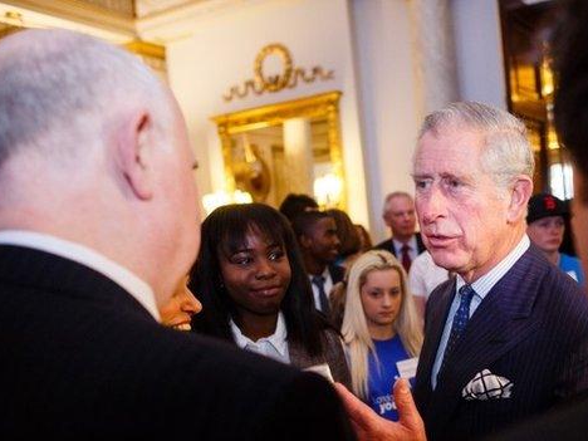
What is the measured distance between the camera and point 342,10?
289 inches

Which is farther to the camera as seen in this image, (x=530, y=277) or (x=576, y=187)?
(x=530, y=277)

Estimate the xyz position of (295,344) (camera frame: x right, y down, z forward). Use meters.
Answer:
(0.01, 0.49, 2.42)

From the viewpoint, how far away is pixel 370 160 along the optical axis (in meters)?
7.44

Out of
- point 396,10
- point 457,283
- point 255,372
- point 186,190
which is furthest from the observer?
point 396,10

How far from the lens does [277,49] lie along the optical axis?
7.83m

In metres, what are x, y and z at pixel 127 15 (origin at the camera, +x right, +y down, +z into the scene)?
(-2.27, -2.80, 8.36)

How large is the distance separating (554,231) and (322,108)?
14.7 feet

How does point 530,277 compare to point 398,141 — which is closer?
point 530,277

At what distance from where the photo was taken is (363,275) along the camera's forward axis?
3.34 m

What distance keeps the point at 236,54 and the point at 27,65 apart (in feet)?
25.3

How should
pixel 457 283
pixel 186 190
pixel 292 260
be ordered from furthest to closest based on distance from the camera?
1. pixel 292 260
2. pixel 457 283
3. pixel 186 190

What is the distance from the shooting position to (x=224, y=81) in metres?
8.33

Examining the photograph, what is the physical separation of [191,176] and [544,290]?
1.04 metres

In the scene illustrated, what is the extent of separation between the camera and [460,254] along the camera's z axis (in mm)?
1674

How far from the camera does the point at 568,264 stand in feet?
11.6

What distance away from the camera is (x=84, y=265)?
2.45ft

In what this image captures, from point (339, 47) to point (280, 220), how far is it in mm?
5342

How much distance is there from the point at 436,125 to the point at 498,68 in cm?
551

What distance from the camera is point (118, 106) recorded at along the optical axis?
2.54ft

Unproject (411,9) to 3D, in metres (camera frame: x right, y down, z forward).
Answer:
(1.30, -2.34, 6.73)

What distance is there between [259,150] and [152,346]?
7.51 metres
